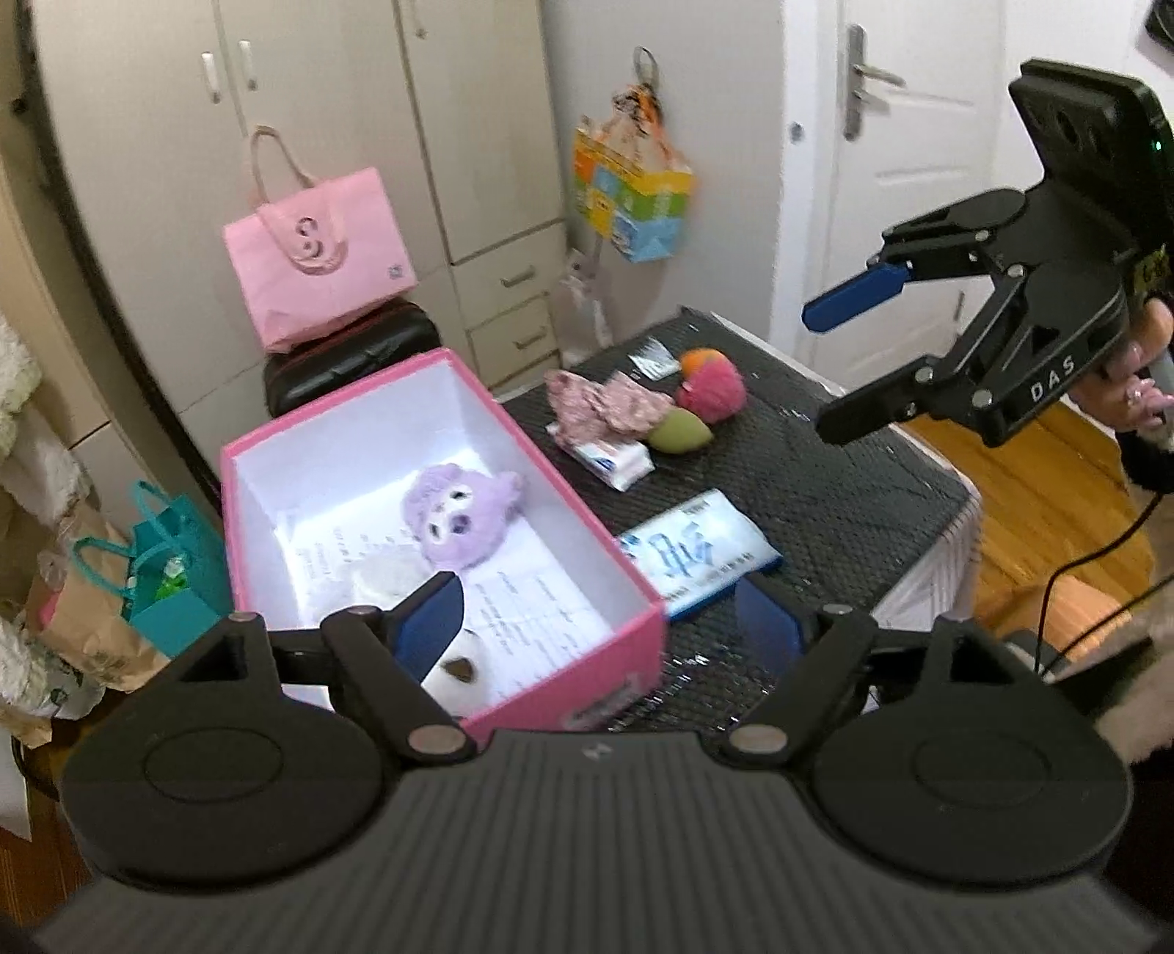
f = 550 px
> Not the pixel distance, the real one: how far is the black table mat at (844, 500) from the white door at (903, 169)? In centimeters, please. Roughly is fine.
Roughly 91 centimeters
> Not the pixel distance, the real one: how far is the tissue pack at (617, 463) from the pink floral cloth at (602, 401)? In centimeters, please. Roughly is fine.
Roughly 5 centimeters
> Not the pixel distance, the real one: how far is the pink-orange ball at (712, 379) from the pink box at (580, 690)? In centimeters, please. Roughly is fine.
Roughly 31 centimeters
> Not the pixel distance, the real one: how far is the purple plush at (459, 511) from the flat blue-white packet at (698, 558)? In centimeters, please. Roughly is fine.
Roughly 17 centimeters
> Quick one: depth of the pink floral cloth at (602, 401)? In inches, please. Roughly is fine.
Roughly 18 inches
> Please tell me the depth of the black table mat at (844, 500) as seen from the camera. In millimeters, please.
Roughly 422 millimeters
